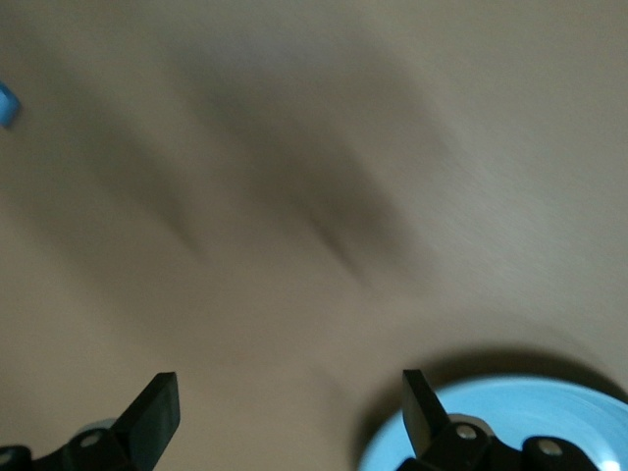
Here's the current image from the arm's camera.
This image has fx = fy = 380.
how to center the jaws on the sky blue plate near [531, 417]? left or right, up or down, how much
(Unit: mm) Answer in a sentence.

Adjust 144 millimeters to the right and 60 millimeters down.

